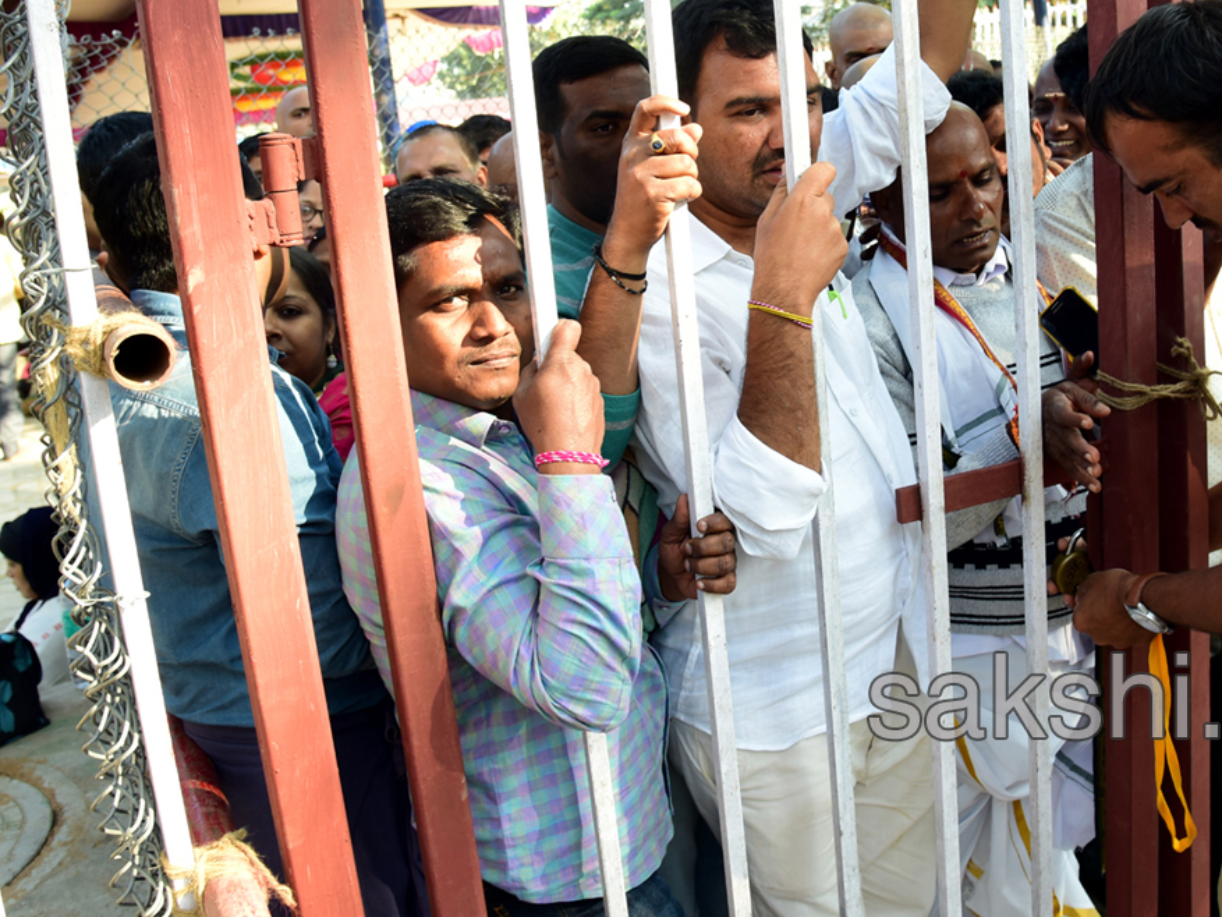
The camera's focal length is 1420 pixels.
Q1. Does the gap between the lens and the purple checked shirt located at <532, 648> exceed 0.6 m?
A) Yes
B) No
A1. A

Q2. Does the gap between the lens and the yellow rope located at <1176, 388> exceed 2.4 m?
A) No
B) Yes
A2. A

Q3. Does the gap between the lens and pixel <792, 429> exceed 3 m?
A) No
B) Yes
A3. A

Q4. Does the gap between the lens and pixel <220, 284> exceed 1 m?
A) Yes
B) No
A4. A

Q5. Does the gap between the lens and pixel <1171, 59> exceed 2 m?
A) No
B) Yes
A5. A

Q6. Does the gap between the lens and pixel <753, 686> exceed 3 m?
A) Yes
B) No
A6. B

